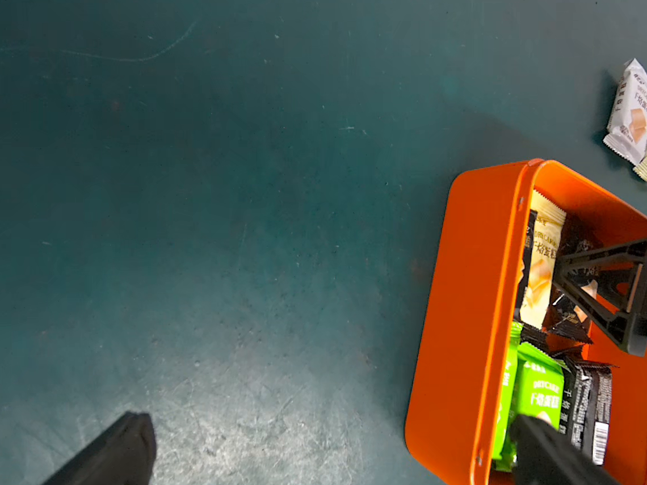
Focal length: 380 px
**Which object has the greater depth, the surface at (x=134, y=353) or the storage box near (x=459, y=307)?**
the storage box near (x=459, y=307)

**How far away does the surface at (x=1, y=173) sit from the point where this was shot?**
14.8 cm

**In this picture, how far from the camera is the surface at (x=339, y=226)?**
21.2 cm

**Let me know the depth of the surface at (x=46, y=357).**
15.6 cm

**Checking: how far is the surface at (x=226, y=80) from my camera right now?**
18.4 cm

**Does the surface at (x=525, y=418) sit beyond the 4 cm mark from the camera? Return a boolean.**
true

